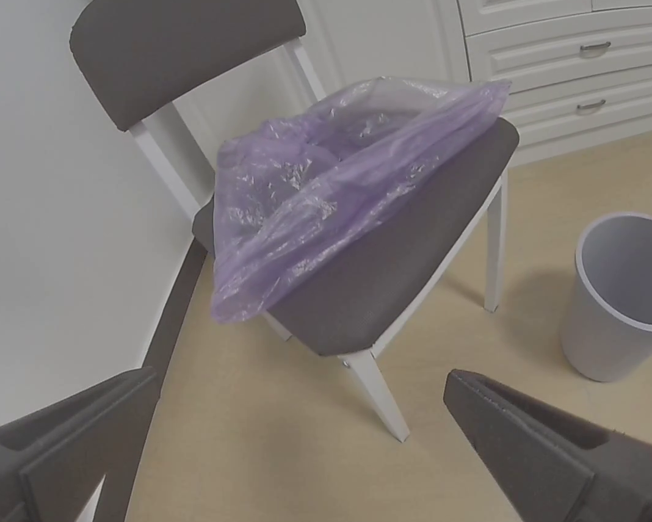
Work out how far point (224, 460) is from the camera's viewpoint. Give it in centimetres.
About 62.8 centimetres from the camera.
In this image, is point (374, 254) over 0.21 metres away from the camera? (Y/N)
Y
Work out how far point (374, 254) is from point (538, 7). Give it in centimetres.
Close to 83.2 centimetres.
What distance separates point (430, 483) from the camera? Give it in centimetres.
The depth is 49.4 centimetres.
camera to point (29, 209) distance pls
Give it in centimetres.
About 51.7 centimetres.
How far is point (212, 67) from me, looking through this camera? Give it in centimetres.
Point (212, 67) sits about 41.4 centimetres away.
